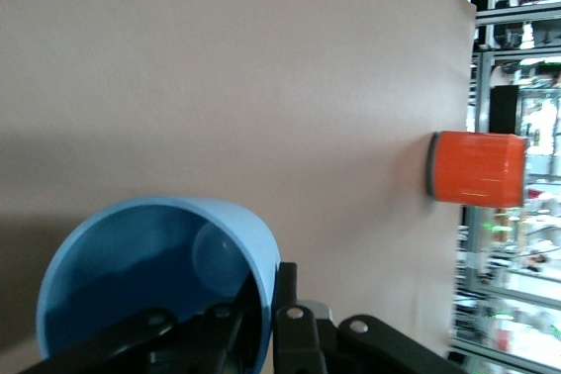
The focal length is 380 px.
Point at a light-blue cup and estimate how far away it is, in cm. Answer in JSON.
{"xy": [179, 254], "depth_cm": 20.1}
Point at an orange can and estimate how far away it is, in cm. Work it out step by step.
Position in the image: (474, 167)
Edge pixels: (473, 205), (477, 133)
Apparent size = √((477 - 473)² + (205 - 133)²) = 72 px
True size ≈ 17.2 cm
Depth = focal length × true size / apparent size = 380 × 17.2 / 72 = 90.8 cm
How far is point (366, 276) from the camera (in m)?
0.635
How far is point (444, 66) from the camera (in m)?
1.023
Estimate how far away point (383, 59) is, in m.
0.637
